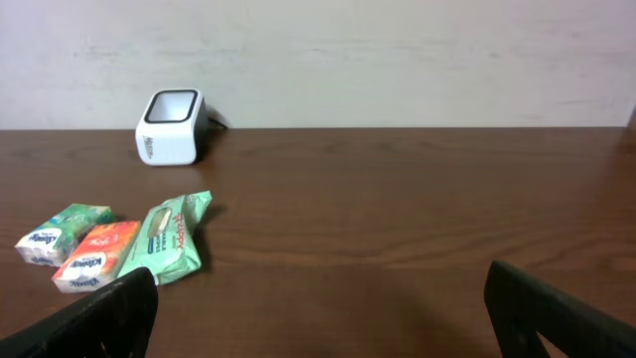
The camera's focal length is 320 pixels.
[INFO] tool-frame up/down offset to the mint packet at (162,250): Down 111 mm.
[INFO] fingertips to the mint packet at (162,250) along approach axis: 166 mm.
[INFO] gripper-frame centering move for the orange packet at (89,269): Left 200 mm, then down 120 mm.
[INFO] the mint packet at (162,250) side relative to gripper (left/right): Left.
